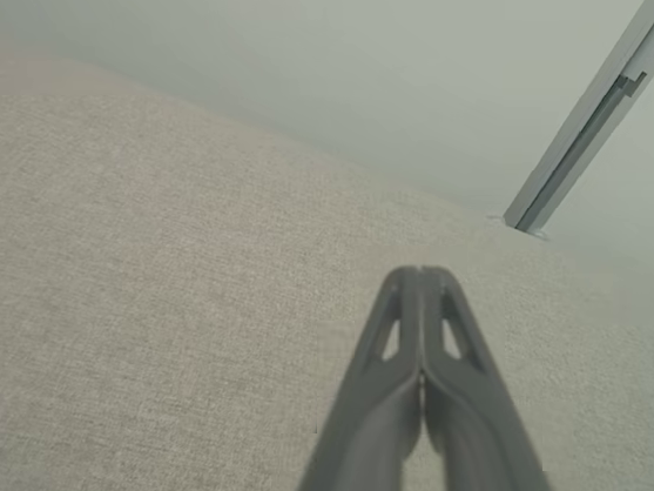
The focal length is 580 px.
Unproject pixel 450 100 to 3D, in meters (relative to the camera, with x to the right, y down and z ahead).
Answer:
(0.158, -0.187, 0.712)

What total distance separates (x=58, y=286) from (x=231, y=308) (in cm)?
7.2

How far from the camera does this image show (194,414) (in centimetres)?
23.4

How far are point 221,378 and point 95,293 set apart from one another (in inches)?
2.59

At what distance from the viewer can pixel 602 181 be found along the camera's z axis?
0.772 m

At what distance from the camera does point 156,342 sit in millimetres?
254

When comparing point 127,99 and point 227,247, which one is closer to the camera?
point 227,247

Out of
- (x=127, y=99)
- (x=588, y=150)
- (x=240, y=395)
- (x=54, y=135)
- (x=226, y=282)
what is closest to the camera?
(x=240, y=395)

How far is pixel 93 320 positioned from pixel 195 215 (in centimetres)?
9.3

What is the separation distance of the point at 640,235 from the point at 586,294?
1.557 feet

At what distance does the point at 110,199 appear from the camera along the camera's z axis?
12.50 inches

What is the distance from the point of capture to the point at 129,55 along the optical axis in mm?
706

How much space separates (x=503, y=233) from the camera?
0.472 metres

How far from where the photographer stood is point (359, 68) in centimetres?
69.7

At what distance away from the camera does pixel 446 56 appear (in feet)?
2.237

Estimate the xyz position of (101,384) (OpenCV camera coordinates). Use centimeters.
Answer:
(-8.3, 5.2, 23.2)

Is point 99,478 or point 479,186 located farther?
point 479,186

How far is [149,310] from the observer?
0.266 m

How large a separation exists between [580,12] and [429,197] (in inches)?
14.29

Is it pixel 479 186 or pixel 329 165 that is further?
pixel 479 186

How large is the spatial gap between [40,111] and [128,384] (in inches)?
8.24

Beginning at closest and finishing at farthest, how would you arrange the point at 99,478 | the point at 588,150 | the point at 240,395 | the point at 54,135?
the point at 99,478
the point at 240,395
the point at 54,135
the point at 588,150

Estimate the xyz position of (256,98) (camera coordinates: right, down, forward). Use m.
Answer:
(-0.082, -0.183, 0.727)
